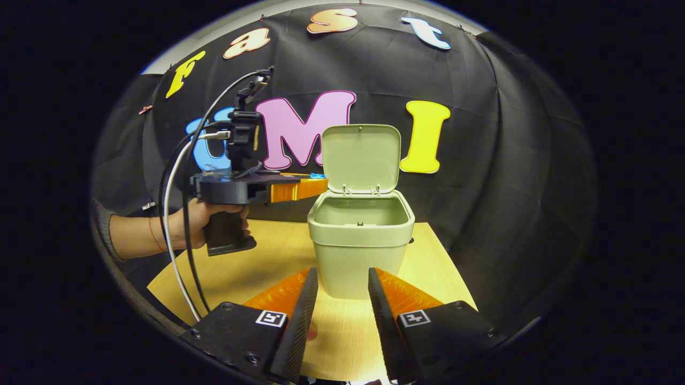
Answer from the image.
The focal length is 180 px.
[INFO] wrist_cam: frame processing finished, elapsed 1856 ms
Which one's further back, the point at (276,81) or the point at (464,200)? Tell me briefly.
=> The point at (464,200) is deeper.
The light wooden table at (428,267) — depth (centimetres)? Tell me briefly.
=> The depth is 47.2 centimetres.
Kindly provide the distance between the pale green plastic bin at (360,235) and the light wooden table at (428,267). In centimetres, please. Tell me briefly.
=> 37.7 centimetres or so.
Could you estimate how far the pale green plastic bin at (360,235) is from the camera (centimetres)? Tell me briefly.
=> The camera is 26.8 centimetres from the pale green plastic bin at (360,235).
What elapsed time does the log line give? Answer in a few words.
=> 1856 ms
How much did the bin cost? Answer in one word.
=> Unknown
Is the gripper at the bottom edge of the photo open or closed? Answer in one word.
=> Open
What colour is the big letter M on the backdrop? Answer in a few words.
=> Pinkish purple
